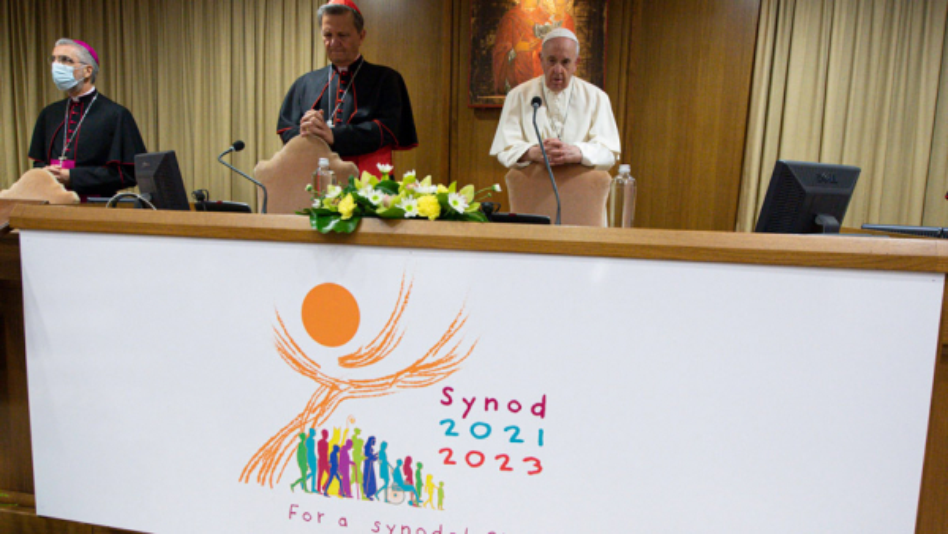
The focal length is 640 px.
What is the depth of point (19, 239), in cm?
163.3
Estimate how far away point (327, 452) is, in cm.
153.5
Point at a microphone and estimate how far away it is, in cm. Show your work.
Location: (544, 152)
Opposite edges: (533, 98), (558, 223)
Size in pixels = √((558 - 533)² + (223 - 98)²) = 127 px
True size ≈ 41.6 cm
Depth = focal length × true size / size in pixels = 640 × 41.6 / 127 = 209.6 cm
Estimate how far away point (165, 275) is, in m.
1.575
